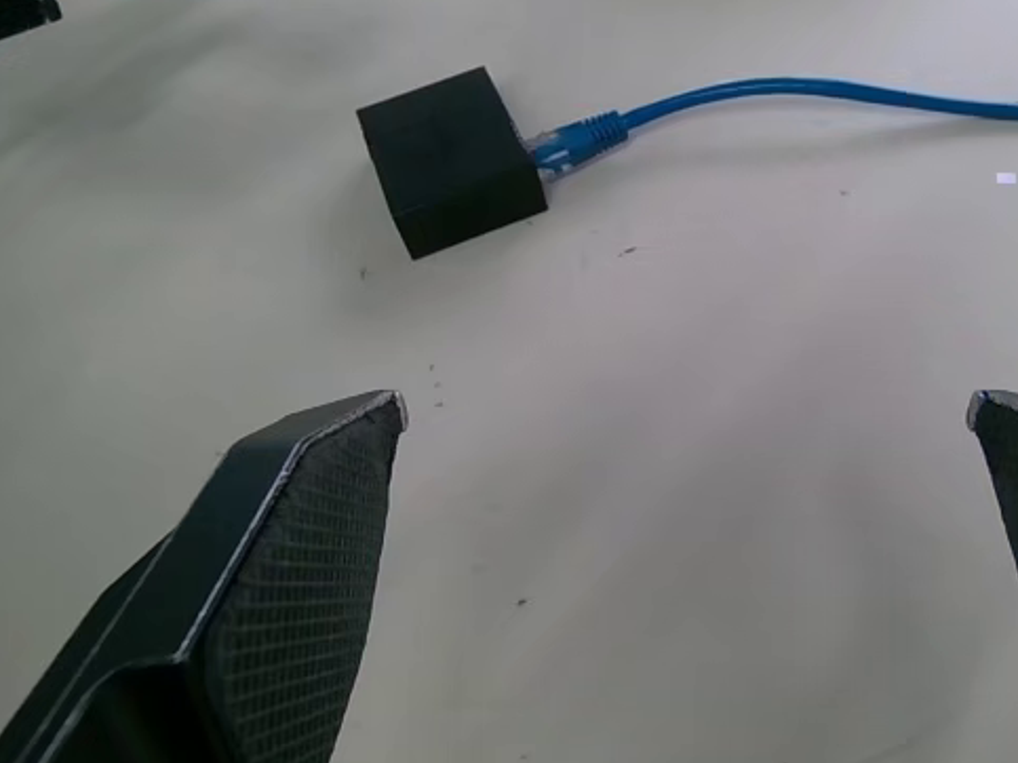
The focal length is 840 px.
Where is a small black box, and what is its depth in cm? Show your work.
Location: (452, 161)
Opposite edges: (381, 187), (518, 136)
Size in the image = √((518 − 381)² + (187 − 136)²) = 146 px
Real size ≈ 4.2 cm
Depth = focal length × real size / size in the image = 840 × 4.2 / 146 = 24.2 cm
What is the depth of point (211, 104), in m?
0.292
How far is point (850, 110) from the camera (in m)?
0.243
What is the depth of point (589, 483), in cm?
18.2
